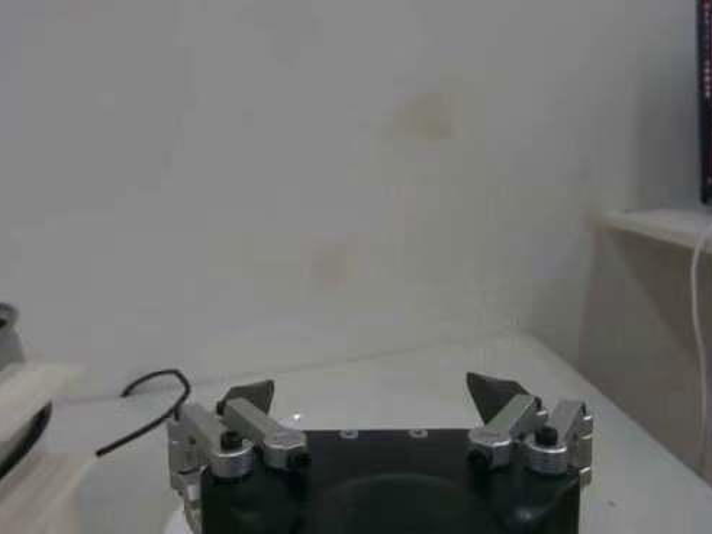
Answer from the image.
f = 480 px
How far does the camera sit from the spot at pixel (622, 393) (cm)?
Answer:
73.0 cm
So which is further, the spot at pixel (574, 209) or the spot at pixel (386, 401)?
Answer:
The spot at pixel (574, 209)
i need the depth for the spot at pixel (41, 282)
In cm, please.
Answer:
62.8 cm
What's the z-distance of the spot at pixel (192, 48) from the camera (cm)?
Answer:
56.7 cm
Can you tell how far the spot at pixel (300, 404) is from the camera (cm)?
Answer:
58.4 cm
